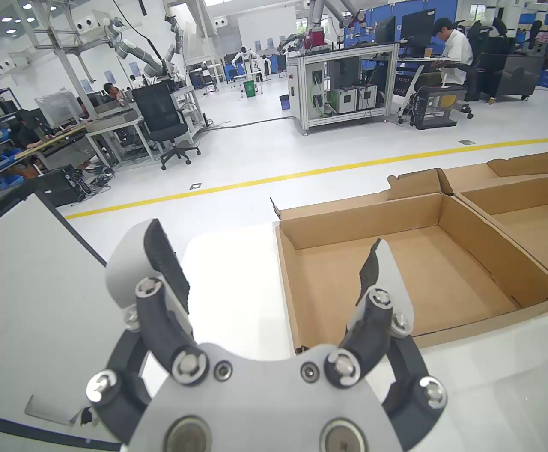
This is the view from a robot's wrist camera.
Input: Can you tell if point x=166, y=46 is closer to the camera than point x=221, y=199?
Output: no
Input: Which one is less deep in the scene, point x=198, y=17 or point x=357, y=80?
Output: point x=357, y=80
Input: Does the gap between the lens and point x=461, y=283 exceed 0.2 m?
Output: yes
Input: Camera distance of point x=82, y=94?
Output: about 3.22 m
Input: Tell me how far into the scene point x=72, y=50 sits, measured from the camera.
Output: about 3.05 m
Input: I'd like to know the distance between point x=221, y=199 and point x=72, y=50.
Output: about 4.11 m
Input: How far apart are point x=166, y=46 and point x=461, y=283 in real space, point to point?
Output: about 5.45 m
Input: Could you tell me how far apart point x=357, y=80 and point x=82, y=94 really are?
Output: about 4.53 m
